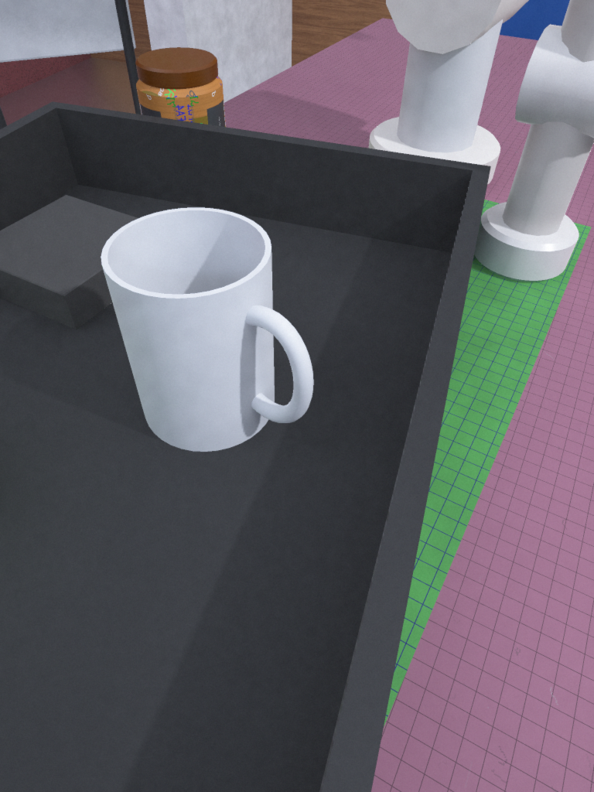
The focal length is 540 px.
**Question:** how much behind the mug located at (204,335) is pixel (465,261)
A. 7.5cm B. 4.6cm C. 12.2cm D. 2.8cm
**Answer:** A.

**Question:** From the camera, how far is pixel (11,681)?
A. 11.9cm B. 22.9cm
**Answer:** B.

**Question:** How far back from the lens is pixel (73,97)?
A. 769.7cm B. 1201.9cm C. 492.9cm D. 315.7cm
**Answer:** D.

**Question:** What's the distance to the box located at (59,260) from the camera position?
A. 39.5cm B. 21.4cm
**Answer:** A.

